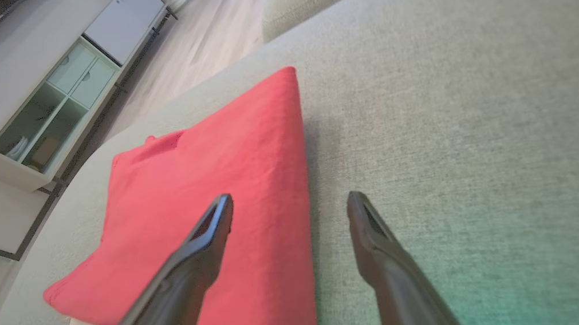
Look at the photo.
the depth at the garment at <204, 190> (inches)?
5.7 inches.
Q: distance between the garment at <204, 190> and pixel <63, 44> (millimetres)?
2797 millimetres.
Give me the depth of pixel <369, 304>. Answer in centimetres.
11.0 centimetres.
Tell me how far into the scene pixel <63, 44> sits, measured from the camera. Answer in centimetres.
215.4 centimetres.
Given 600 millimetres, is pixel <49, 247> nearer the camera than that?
Yes.
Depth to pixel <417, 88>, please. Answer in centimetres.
15.4 centimetres.
